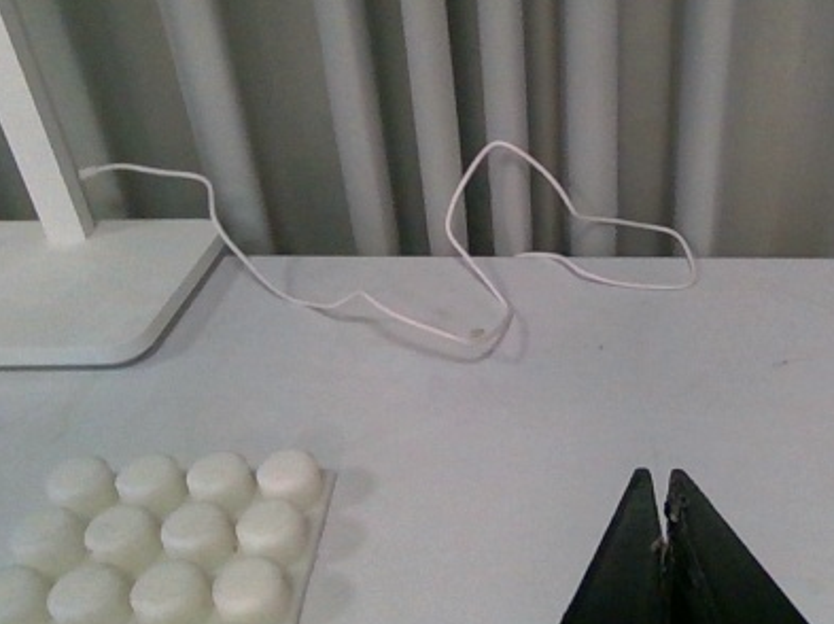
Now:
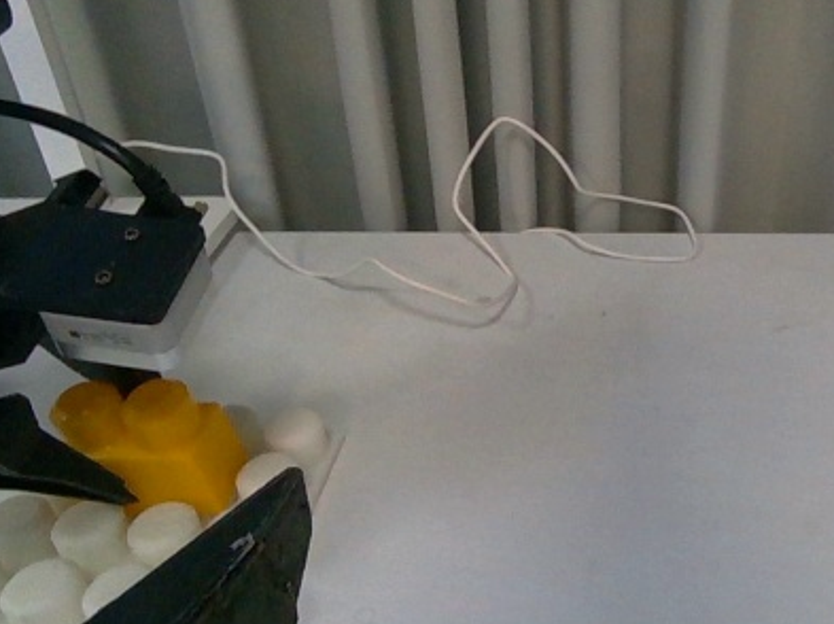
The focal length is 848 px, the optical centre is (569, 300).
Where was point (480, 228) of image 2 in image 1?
[473, 252]
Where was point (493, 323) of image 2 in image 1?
[487, 358]
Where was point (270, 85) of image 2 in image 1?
[258, 105]
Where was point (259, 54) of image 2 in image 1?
[246, 73]
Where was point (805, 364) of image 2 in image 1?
[807, 402]
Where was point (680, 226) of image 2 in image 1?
[677, 250]
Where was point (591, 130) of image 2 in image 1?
[587, 153]
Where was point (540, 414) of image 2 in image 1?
[536, 459]
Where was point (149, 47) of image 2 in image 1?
[132, 66]
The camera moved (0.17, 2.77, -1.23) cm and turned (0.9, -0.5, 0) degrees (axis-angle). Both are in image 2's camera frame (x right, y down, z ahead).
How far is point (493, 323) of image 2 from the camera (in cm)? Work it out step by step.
Same point in image 1: (487, 358)
Lens distortion: small
Corrected for the turn = (487, 358) rotated by (-0.9, 0.5, 0) degrees = (494, 371)
Disparity in y = 371 - 323 = 48 px
Pixels from centre = 371 - 300 = 71 px
Depth = (focal length · move down - pixels from centre · move ahead) / disparity = (848 · 2.77 - 71 · (-1.23)) / 48 = (2348.96 - (-87.33)) / 48 = 2436.29 / 48 = 50.8 cm
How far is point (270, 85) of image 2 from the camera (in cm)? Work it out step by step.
Same point in image 1: (258, 105)
Lens distortion: small
Corrected for the turn = (258, 105) rotated by (-0.9, 0.5, 0) degrees = (267, 120)
Disparity in y = 120 - 85 = 35 px
Pixels from centre = 120 - 300 = -180 px
Depth = (focal length · move down - pixels from centre · move ahead) / disparity = (848 · 2.77 - (-180) · (-1.23)) / 35 = (2348.96 - 221.4) / 35 = 2127.56 / 35 = 60.8 cm
